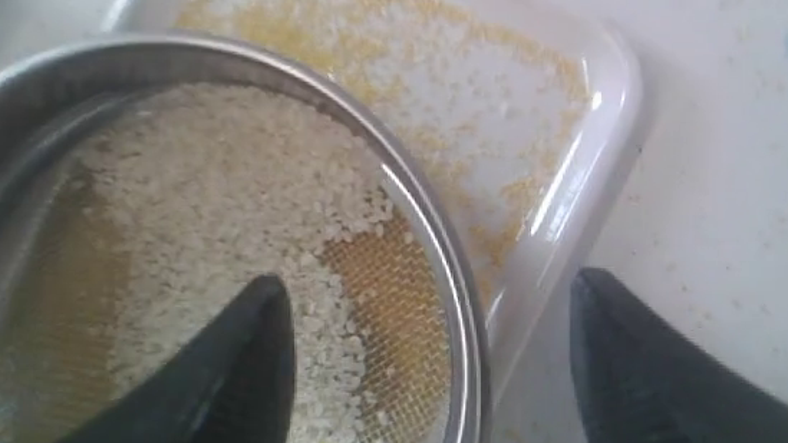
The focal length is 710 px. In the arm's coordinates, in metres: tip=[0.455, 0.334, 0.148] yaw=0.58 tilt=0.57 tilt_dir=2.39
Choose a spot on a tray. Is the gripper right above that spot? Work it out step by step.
Tray: pixel (510, 93)
Where the gripper would land: (469, 307)
Gap right in the image ≈ 0.015 m
Gap up in the image ≈ 0.075 m
Image right, in the arm's axes = (cos(yaw), sin(yaw)) = (cos(0.58), sin(0.58)) = (0.836, 0.548)
Image up, in the arm's axes = (-sin(yaw), cos(yaw)) = (-0.548, 0.836)
Move = gap right × image right + gap up × image up = 0.015 × (0.836, 0.548) + 0.075 × (-0.548, 0.836) = (-0.029, 0.071) m
Goal = tip + move = (0.455, 0.334) + (-0.029, 0.071) = (0.426, 0.405) m
Length of the move = √((-0.029)² + 0.071²) = 0.077 m
Lined up (within 0.02 m)? 0.077 ≥ 0.02, so no
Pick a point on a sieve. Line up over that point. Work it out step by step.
Sieve: pixel (32, 369)
Where the gripper would land: (469, 307)
Gap right in the image ≈ -0.155 m
Gap up in the image ≈ -0.024 m
Image right, in the arm's axes = (cos(yaw), sin(yaw)) = (cos(0.58), sin(0.58)) = (0.836, 0.548)
Image up, in the arm's axes = (-sin(yaw), cos(yaw)) = (-0.548, 0.836)
Move = gap right × image right + gap up × image up = -0.155 × (0.836, 0.548) + (-0.024) × (-0.548, 0.836) = (-0.116, -0.105) m
Goal = tip + move = (0.455, 0.334) + (-0.116, -0.105) = (0.339, 0.229) m
Length of the move = √((-0.116)² + (-0.105)²) = 0.156 m
Lined up before moving (within 0.02 m)? 0.156 ≥ 0.02, so no
